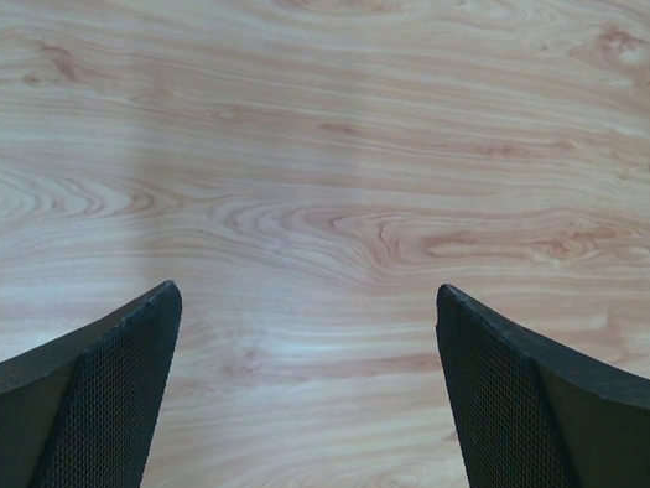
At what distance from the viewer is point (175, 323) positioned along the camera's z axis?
14.6 cm

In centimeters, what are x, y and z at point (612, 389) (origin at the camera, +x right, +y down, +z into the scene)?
(4.3, 2.2, 7.4)

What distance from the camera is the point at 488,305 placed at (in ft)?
1.34

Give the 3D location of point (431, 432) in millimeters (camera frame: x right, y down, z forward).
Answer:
(87, 154, 400)

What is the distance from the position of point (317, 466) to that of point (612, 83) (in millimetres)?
418

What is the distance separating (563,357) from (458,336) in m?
0.04

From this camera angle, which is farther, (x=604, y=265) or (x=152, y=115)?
(x=604, y=265)

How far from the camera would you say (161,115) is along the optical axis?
302 mm

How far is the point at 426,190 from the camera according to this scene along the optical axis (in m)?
0.38

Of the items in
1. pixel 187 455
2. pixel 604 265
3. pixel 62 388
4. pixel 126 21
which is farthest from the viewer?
pixel 604 265

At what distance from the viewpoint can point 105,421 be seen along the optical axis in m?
0.10

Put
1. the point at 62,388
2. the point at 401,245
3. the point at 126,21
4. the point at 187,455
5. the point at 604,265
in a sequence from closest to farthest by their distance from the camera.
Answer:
the point at 62,388 < the point at 126,21 < the point at 187,455 < the point at 401,245 < the point at 604,265

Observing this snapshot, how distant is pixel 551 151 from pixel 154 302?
393 millimetres

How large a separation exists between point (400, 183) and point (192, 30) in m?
0.18

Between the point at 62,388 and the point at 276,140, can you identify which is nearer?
the point at 62,388

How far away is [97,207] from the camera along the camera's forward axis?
0.29 m

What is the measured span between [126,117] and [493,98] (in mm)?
282

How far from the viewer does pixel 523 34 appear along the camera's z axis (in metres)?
0.40

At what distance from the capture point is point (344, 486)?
0.37m

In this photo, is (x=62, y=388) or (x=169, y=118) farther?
(x=169, y=118)

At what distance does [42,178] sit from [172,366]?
0.468 ft

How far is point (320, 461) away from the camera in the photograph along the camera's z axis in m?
0.36

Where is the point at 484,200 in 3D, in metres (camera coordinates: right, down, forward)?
(0.131, -0.036, 0.399)
